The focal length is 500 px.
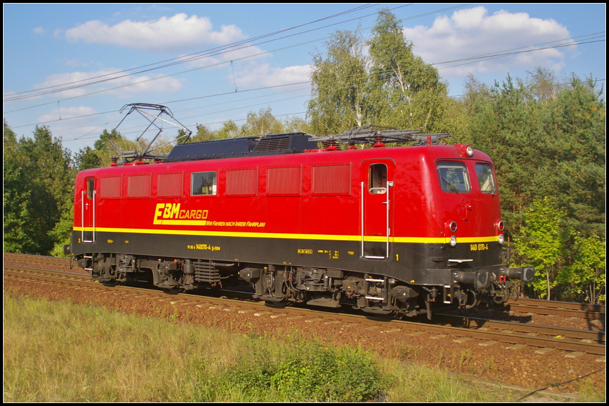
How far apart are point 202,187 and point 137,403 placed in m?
7.68

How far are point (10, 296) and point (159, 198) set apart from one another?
493cm

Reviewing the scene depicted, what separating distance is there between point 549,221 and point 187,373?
17.0 m

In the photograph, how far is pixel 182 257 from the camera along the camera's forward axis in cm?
1379

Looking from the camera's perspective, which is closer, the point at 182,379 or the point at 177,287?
the point at 182,379

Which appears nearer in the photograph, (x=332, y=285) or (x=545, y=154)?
(x=332, y=285)

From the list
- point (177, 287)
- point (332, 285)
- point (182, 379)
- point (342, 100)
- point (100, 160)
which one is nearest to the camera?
point (182, 379)

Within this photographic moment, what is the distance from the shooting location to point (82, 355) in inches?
324

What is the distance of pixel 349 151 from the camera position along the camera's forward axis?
10828mm

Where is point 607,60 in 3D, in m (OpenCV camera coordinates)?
(5.41, -2.54, 8.95)

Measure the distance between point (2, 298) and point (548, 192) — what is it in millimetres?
20435

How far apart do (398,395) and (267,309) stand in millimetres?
6233

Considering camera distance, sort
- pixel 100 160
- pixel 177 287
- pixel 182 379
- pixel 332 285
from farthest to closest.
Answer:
pixel 100 160 > pixel 177 287 > pixel 332 285 > pixel 182 379

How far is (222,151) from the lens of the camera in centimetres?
1363

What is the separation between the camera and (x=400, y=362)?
26.8ft

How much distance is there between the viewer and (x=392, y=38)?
3678 cm

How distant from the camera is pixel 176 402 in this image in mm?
6266

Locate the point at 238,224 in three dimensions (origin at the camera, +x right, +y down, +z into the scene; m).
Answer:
(-1.65, 0.55, 12.52)

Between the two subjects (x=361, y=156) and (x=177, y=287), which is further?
(x=177, y=287)

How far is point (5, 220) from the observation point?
1309 inches

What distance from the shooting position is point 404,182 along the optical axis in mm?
9992

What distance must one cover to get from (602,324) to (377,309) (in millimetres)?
5002

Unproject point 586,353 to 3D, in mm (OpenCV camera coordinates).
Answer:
(4792, 2571, 8539)
